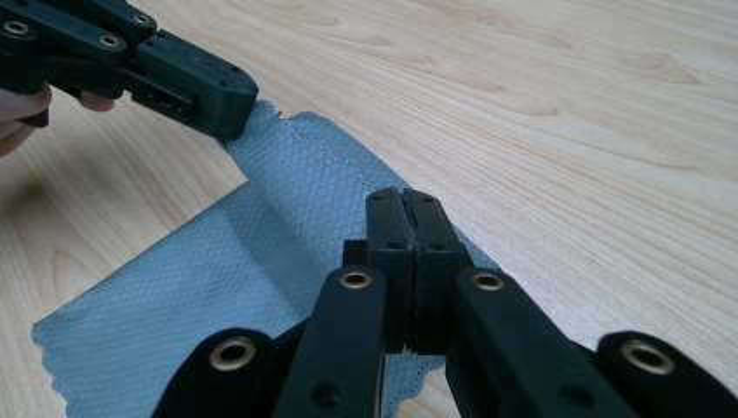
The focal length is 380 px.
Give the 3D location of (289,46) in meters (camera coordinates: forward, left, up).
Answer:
(0.267, 0.056, 0.115)

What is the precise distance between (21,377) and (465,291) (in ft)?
0.60

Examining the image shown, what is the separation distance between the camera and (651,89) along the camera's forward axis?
0.657 feet

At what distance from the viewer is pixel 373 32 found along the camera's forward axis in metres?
0.26

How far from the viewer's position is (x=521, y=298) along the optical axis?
0.07 metres

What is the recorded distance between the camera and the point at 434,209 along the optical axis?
97mm

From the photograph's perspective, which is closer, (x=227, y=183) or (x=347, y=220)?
(x=347, y=220)

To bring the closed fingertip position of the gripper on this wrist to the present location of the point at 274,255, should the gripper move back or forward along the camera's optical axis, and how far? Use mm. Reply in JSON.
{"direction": "forward", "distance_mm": 55}

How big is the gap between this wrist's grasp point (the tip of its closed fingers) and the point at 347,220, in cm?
1.7

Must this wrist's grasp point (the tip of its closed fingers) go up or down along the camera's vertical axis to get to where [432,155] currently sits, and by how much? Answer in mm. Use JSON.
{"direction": "up", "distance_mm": 33}

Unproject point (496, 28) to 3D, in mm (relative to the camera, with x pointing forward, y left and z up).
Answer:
(249, -85, 119)

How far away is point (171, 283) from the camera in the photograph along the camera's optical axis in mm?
165

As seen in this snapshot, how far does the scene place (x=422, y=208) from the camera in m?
0.10

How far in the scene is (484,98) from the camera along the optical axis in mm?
212

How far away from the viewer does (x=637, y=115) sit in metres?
0.19

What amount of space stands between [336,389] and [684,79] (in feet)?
0.82

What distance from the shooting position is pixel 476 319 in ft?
0.21

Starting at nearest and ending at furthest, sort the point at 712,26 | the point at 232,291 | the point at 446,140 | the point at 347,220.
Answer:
the point at 347,220 → the point at 232,291 → the point at 446,140 → the point at 712,26

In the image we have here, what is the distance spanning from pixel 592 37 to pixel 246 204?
0.750 feet

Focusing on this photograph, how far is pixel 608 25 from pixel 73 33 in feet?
0.91

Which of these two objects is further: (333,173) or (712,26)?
(712,26)

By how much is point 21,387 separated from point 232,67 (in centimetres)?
15.0

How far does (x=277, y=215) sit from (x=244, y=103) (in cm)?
5.7

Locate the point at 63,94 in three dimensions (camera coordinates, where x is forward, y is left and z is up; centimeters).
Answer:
(26.6, 21.6, 8.1)

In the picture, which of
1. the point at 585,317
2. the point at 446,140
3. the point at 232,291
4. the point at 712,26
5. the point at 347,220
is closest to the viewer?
the point at 347,220

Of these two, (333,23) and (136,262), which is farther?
(333,23)

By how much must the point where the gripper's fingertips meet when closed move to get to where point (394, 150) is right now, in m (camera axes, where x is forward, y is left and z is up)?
(0.084, -0.005, 0.037)
